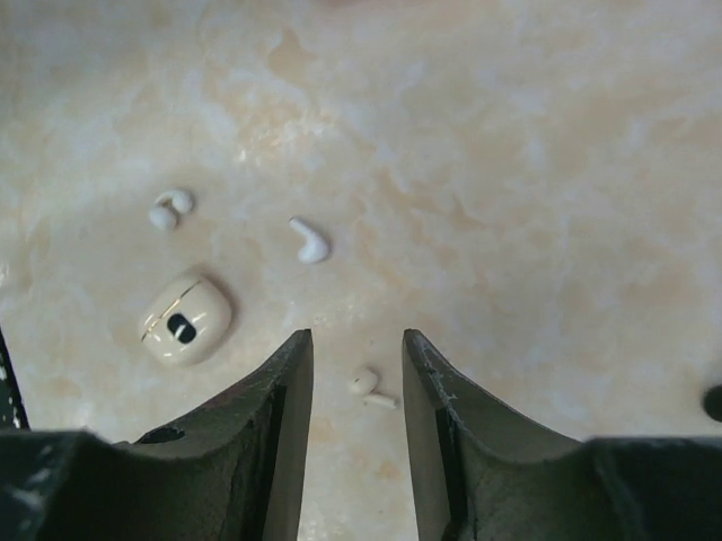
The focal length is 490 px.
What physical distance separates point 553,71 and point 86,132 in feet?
0.992

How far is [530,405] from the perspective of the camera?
27.7 centimetres

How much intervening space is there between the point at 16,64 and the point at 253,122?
177mm

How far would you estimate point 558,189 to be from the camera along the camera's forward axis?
0.933 ft

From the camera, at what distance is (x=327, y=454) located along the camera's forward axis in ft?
0.948

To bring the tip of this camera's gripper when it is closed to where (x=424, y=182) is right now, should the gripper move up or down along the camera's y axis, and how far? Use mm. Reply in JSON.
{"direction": "up", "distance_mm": 75}

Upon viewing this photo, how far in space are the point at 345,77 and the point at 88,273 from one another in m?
0.208

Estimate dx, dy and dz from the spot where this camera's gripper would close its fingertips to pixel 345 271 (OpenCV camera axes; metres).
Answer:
(-0.008, -0.021, 0.148)

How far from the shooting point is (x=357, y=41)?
0.308 m

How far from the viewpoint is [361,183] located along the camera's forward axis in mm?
300

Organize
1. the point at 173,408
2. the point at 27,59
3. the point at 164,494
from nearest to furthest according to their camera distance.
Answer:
1. the point at 164,494
2. the point at 173,408
3. the point at 27,59

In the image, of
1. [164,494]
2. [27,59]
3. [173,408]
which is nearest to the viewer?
[164,494]

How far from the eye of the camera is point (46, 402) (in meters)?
0.315

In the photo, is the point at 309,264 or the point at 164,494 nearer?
the point at 164,494

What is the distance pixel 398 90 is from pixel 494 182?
0.082 m

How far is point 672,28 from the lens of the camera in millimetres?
284

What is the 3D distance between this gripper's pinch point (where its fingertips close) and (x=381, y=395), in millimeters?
146

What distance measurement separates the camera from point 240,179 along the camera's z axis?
0.310 meters

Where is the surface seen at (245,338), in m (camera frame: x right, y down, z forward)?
(-0.071, 0.042, 0.301)

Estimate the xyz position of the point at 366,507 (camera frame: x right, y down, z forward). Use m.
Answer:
(0.003, 0.139, 0.284)

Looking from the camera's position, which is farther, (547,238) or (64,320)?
(64,320)

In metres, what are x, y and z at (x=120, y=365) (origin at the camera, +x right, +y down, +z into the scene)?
(-0.152, 0.060, 0.310)

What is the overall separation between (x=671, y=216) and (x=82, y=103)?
1.241 ft

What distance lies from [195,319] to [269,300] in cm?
4.4

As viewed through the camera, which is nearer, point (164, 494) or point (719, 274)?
point (164, 494)

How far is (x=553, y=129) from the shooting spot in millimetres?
288

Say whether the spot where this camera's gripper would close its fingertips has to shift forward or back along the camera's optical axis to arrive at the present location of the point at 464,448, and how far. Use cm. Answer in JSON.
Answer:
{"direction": "back", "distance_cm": 8.2}
